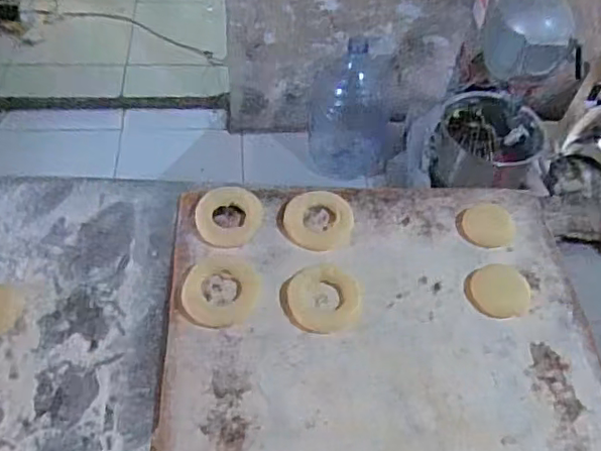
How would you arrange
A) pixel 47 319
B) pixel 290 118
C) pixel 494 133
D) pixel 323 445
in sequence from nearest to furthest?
pixel 323 445, pixel 47 319, pixel 494 133, pixel 290 118

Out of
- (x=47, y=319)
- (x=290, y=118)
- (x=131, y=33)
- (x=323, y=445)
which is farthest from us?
(x=131, y=33)

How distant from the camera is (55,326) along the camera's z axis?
1.926ft

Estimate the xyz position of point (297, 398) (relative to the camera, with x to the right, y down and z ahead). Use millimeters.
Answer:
(-2, 156, 543)

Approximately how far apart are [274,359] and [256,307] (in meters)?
0.059

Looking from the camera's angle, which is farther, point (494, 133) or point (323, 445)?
point (494, 133)

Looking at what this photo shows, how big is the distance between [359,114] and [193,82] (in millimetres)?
679

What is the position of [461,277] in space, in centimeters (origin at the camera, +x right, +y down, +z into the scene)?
(17.1, 5.6, 63.2)

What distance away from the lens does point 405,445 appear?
1.701 feet

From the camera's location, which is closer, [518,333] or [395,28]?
[518,333]

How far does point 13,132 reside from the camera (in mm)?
2059

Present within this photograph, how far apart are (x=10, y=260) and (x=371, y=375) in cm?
38.5

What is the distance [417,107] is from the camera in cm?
197.7

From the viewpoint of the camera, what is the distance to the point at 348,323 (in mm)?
594

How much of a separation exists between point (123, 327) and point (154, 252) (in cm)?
8.9

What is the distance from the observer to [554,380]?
0.559m

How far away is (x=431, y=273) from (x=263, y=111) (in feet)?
4.898

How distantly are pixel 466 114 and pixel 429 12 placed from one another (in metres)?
0.362

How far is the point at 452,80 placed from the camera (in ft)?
6.049

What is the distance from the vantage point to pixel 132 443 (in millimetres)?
519

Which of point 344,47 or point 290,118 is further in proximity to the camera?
point 290,118

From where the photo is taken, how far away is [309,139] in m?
1.986

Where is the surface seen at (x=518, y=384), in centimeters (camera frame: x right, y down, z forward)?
(20.5, 15.0, 55.8)
